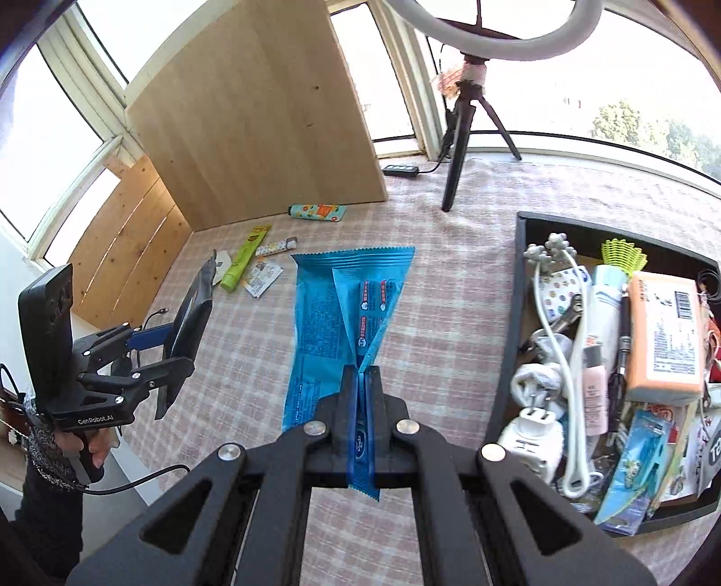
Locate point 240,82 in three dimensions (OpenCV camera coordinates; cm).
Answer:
(-19.1, -34.5, 30.6)

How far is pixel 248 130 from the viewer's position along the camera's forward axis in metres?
0.378

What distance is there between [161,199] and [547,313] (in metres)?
0.839

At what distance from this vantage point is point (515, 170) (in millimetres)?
367

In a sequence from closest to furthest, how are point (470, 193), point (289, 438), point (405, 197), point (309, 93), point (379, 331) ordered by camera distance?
point (289, 438) < point (379, 331) < point (309, 93) < point (470, 193) < point (405, 197)

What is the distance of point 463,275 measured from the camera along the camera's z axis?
0.310m

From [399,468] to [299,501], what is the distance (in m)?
0.029

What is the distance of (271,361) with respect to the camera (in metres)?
0.342

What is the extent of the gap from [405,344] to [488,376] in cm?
9.5

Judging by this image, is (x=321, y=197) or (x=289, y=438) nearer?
(x=289, y=438)

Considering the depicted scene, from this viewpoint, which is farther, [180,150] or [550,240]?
[180,150]

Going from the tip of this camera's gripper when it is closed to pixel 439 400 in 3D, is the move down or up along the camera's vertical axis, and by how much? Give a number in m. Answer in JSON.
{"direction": "down", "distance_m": 0.060}

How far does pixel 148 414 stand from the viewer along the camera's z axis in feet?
1.231

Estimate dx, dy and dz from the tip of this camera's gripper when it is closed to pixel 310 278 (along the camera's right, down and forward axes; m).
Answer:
(-0.026, -0.047, 0.004)

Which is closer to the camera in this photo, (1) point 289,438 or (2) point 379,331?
(1) point 289,438

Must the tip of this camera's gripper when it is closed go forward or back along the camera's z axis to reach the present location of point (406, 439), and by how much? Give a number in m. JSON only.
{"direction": "back", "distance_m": 0.057}

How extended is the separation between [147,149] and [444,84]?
2.164ft

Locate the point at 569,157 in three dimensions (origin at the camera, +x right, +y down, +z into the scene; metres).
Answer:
(0.371, -0.254, 0.340)

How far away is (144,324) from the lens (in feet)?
1.729

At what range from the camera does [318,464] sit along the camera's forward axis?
6.8 centimetres

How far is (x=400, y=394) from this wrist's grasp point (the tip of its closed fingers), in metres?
0.155

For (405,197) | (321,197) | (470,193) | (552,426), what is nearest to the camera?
(552,426)

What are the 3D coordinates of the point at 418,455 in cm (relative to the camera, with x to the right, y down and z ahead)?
(1.6, 4.2, 6.6)

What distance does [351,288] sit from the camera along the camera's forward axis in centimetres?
12.5

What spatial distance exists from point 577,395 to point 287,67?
500 mm

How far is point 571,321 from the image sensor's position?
0.198m

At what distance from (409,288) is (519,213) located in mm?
160
